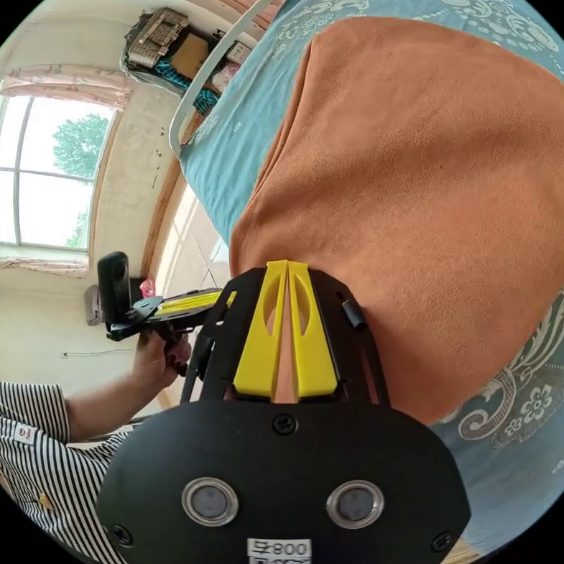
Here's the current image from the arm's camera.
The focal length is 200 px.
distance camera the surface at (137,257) 311.0 centimetres or so.
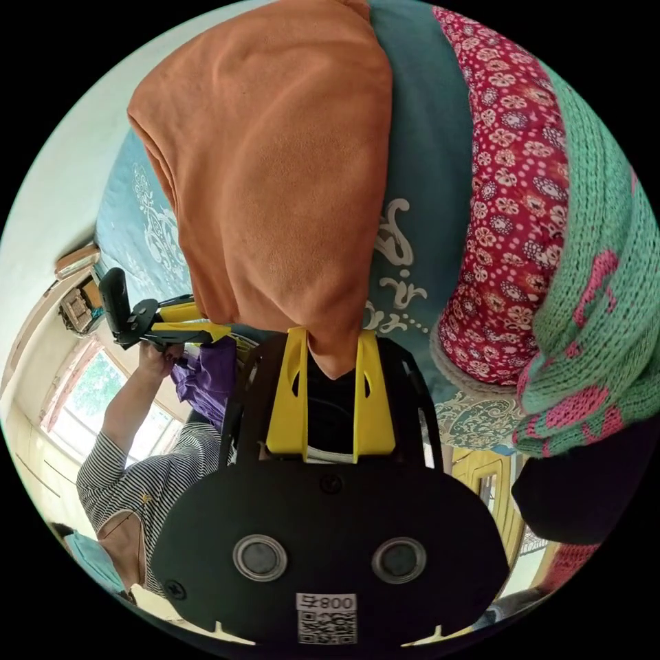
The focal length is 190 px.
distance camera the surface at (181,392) 35.2 centimetres or so.
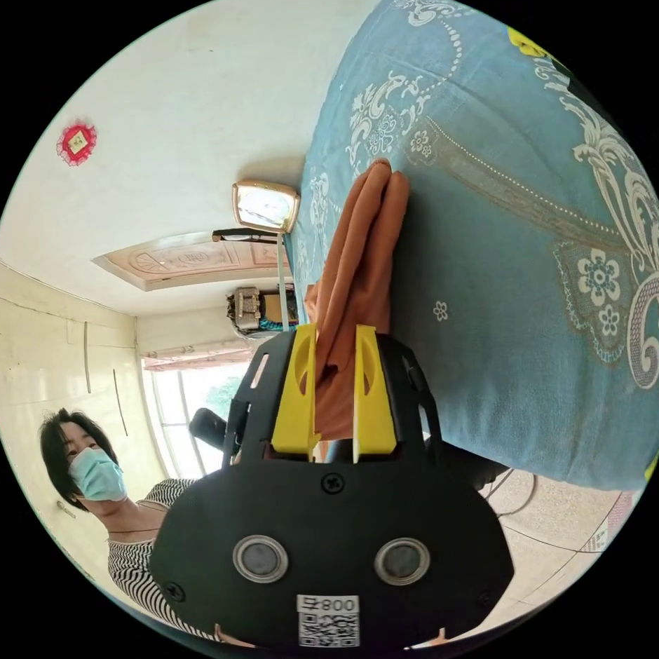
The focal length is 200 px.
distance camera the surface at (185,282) 226.9 centimetres or so.
